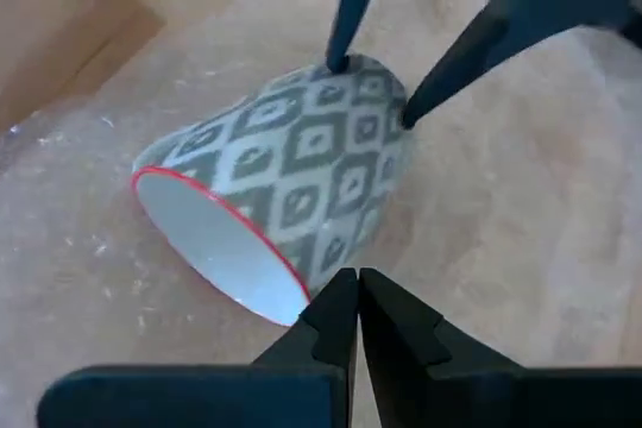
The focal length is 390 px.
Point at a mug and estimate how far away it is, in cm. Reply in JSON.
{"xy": [265, 183], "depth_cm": 12.8}
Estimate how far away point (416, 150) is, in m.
0.239
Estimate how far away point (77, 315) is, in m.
0.166
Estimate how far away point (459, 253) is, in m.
0.229
